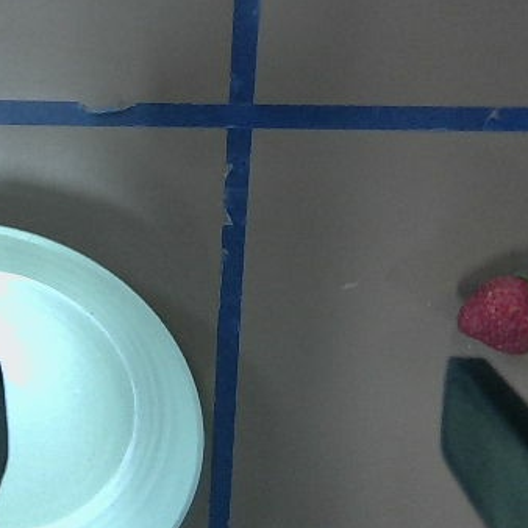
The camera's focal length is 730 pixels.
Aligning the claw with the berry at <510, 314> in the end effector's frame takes 11.9 centimeters right and 3.1 centimeters down.
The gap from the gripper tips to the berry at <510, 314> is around 17.6 centimeters.
